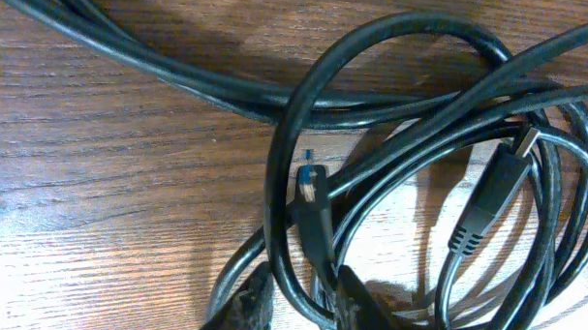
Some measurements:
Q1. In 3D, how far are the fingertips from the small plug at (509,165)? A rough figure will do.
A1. 8 centimetres

